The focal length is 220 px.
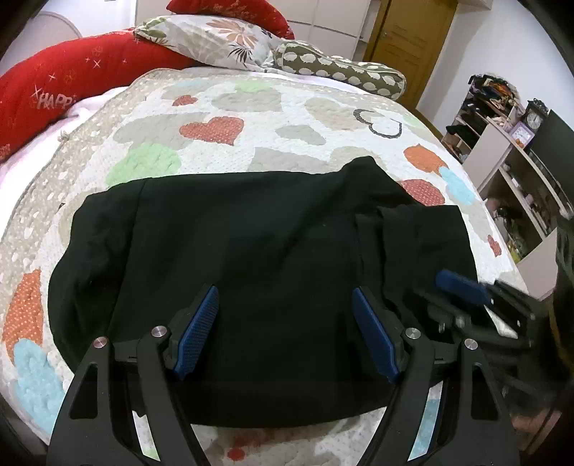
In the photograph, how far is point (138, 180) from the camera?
139 mm

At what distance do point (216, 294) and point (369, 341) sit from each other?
8.1 cm

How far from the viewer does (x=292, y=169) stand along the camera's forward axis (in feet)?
0.758

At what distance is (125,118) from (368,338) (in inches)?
16.68

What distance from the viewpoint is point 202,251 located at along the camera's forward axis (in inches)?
5.32

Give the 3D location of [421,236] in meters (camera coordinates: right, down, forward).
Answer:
(0.124, 0.001, 0.172)

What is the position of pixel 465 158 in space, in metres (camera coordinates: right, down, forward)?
(1.687, -0.711, 1.451)

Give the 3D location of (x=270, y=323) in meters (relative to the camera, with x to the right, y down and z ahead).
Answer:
(-0.008, 0.052, 0.122)

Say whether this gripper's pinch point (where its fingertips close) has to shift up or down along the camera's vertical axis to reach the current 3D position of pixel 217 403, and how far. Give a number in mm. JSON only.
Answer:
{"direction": "down", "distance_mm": 54}

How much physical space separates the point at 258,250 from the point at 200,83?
1.399 feet

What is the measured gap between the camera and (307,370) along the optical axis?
109 millimetres

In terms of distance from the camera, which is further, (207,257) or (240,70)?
(240,70)

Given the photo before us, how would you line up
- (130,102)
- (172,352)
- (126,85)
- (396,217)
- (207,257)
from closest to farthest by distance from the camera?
(172,352), (207,257), (396,217), (130,102), (126,85)

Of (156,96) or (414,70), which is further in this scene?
(414,70)

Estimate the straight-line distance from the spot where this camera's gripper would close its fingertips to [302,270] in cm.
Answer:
2.3

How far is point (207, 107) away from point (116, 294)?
0.319 meters

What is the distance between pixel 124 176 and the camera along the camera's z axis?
19.0 cm

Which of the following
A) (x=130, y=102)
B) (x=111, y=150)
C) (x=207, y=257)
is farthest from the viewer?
(x=130, y=102)

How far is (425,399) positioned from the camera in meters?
0.040

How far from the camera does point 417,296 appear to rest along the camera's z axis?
12.7cm

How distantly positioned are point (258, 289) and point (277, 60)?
65.9 centimetres

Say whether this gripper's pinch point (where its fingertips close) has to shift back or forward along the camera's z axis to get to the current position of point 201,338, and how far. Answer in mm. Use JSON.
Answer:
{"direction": "back", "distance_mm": 46}

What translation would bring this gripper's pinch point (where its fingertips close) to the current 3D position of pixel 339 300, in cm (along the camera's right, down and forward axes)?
(3.7, 0.9, 0.8)

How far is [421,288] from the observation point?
5.71 inches

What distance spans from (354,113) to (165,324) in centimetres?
44.0

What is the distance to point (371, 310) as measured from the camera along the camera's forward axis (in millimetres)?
89

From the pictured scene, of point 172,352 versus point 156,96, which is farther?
point 156,96
